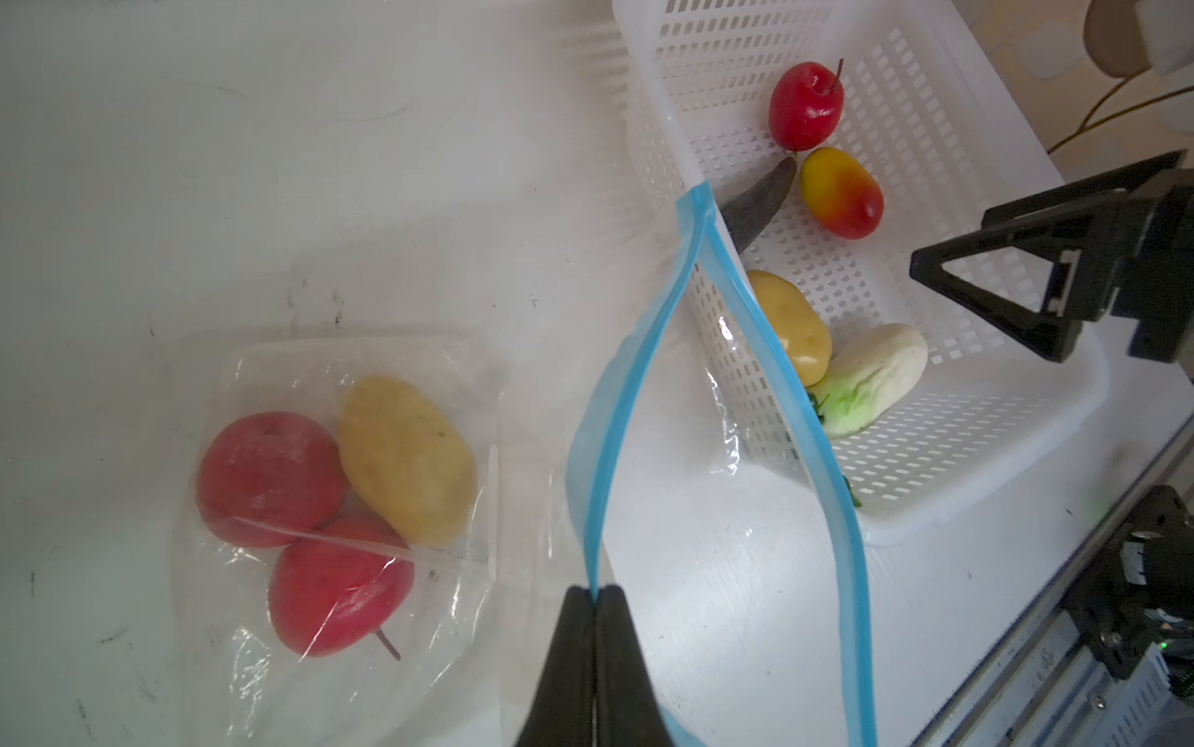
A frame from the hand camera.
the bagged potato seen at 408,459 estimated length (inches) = 3.7
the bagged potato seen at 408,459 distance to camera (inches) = 8.5
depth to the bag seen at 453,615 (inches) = 9.7
